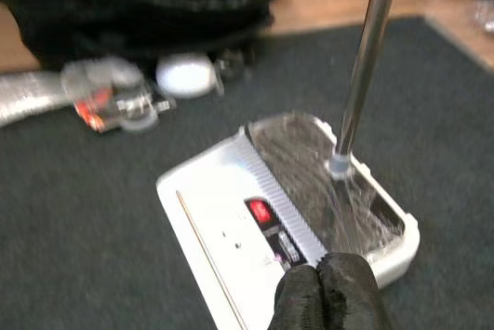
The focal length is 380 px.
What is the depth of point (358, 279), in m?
0.074
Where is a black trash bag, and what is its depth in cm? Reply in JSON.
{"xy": [139, 25], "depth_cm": 55.2}
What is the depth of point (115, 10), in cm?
52.0
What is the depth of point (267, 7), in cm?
64.9
